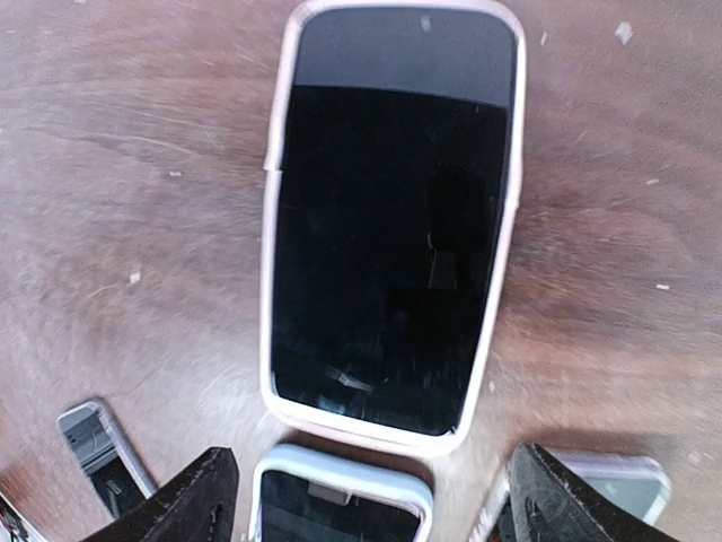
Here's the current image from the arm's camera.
- hand-frame displacement to the bare phone @ column 633, row 482 (centimeters; positive means right and down and forward): 10.0, 3.0, 0.2
- fingertip-to-white case @ column 314, row 420 distance (centimeters): 5.0
